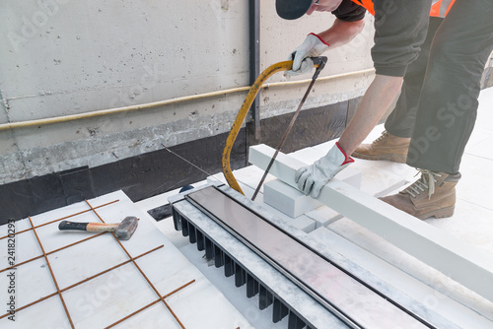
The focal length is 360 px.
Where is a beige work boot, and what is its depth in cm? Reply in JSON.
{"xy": [427, 195], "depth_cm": 133.5}
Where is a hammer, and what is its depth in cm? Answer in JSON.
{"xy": [99, 227], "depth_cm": 115.8}
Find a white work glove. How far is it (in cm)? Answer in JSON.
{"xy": [321, 170], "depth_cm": 131.1}
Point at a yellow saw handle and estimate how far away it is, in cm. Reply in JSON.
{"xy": [244, 115], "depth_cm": 125.8}
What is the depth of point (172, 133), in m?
1.700
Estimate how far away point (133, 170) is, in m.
1.634
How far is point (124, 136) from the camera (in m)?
1.563
